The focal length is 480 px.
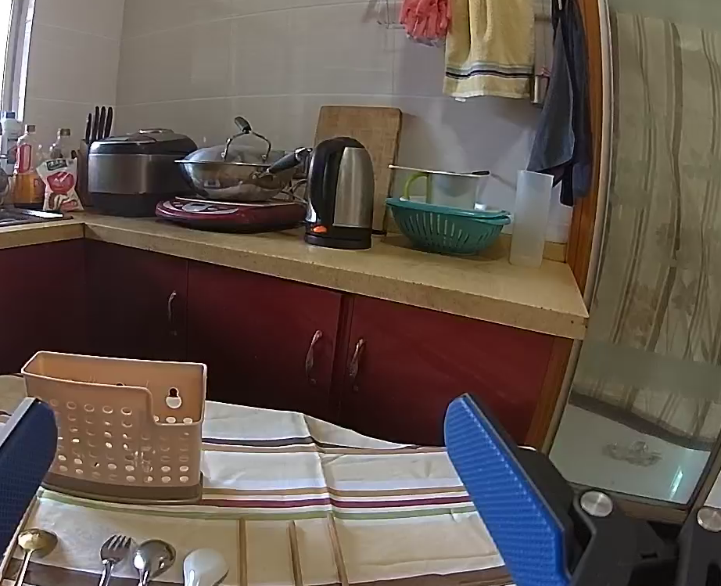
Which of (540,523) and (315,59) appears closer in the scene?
(540,523)

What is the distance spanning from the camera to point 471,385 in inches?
31.27

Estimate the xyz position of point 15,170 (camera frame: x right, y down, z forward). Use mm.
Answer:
(-1067, -387, 1184)

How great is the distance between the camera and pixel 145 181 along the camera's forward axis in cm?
117.5

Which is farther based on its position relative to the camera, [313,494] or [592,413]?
[592,413]

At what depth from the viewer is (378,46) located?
1.276 meters

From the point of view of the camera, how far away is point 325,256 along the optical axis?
3.009 feet

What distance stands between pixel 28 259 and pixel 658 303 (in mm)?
1813

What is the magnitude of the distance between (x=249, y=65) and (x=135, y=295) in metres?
0.883

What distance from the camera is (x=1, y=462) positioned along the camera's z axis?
0.073 metres

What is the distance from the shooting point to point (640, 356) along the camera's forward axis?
1412 mm

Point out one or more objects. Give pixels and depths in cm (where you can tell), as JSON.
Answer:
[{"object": "sliding glass door", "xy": [668, 205]}, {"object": "beige perforated utensil holder", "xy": [121, 428], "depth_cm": 40.9}]

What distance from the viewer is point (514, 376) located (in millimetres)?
763

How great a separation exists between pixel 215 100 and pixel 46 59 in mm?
681

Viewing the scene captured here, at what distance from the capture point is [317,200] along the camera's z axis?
97.4 centimetres

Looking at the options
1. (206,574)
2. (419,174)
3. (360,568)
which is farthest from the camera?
(419,174)

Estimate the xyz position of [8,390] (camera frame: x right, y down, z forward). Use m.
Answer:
(-0.540, 0.164, 0.592)

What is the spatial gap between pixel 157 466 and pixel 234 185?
830 millimetres
